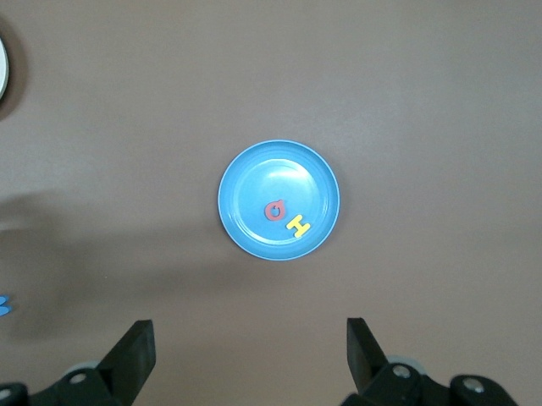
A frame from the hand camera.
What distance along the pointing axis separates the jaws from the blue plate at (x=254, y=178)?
Approximately 0.392 m.
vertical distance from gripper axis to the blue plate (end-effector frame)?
Up by 0.059 m.
